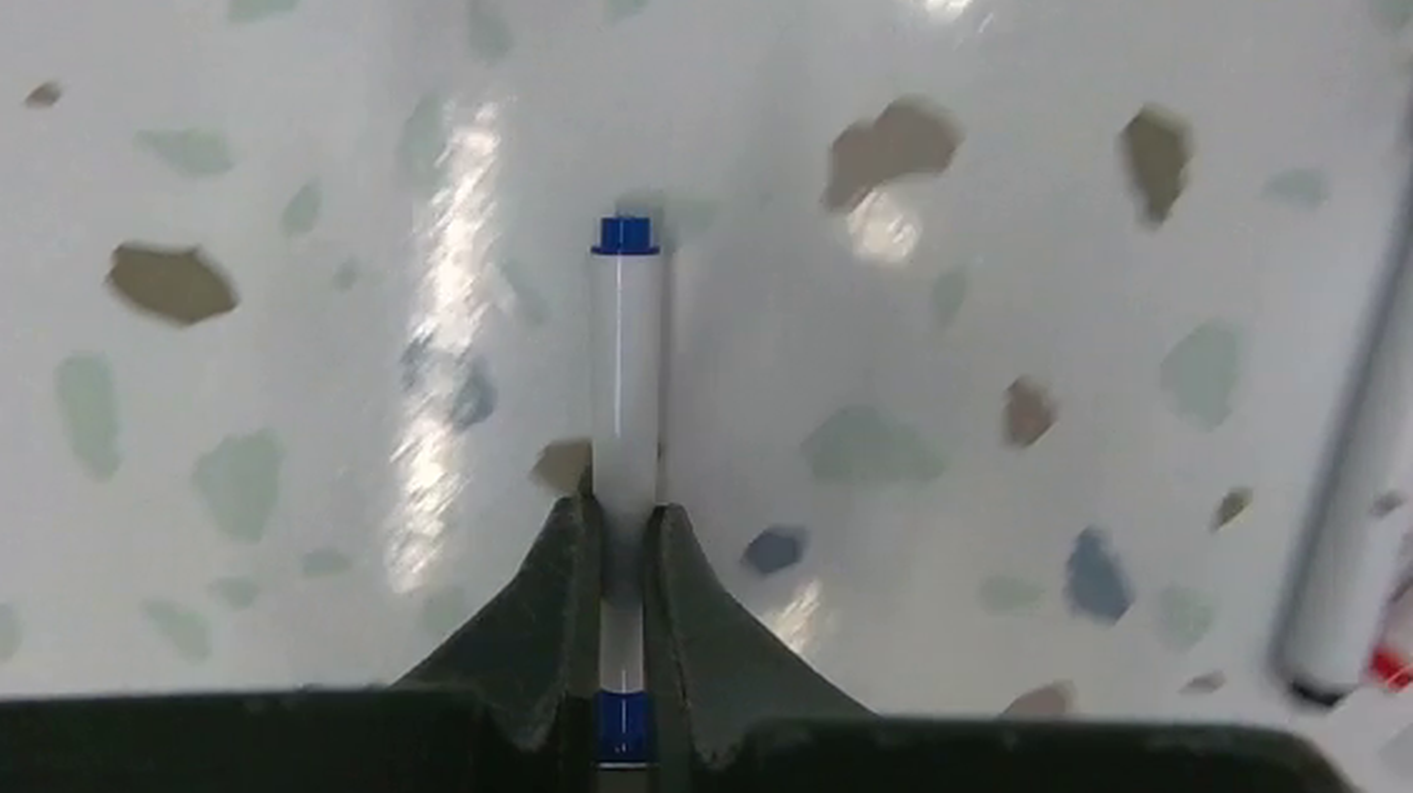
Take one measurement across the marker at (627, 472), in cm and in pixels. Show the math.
Real size ≈ 8.4 cm
Edges: (627, 216), (627, 761)
Apparent size = 761 - 216 = 545 px
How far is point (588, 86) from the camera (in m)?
0.14
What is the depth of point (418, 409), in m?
0.15
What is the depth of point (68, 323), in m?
0.15
